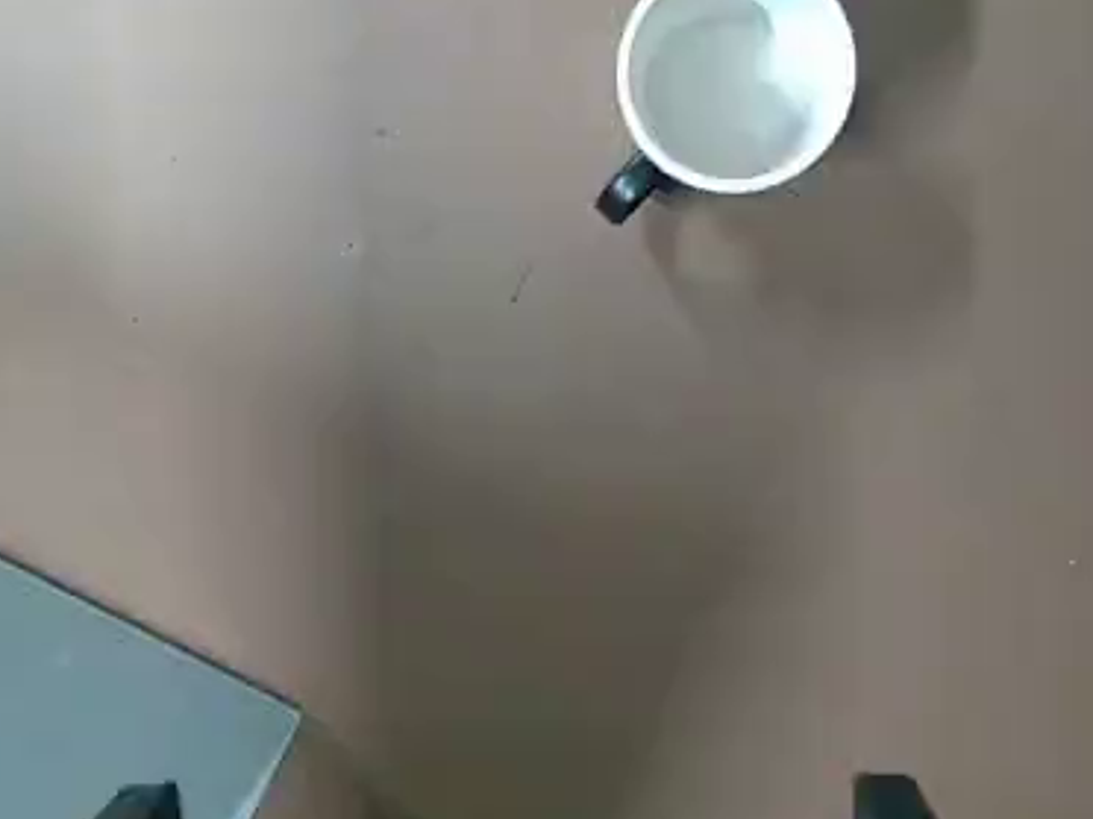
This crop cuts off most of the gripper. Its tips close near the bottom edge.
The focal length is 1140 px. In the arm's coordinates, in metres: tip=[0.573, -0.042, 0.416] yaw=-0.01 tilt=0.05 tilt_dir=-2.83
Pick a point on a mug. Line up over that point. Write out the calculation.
Mug: pixel (736, 68)
Spot straight below the gripper: (616, 391)
Offset right in the picture ≈ 0.057 m
Offset up in the picture ≈ 0.154 m
Picture right, in the arm's axes = (cos(yaw), sin(yaw)) = (cos(-0.01), sin(-0.01)) = (1.000, -0.010)
Picture up, in the arm's axes = (-sin(yaw), cos(yaw)) = (0.010, 1.000)
Move = offset right × picture right + offset up × picture up = 0.057 × (1.000, -0.010) + 0.154 × (0.010, 1.000) = (0.059, 0.153) m
New position = tip + move = (0.573, -0.042) + (0.059, 0.153) = (0.632, 0.111) m
Length of the move = √(0.059² + 0.153²) = 0.164 m
Lined up to begin with (within 0.02 m)? 0.164 ≥ 0.02, so no
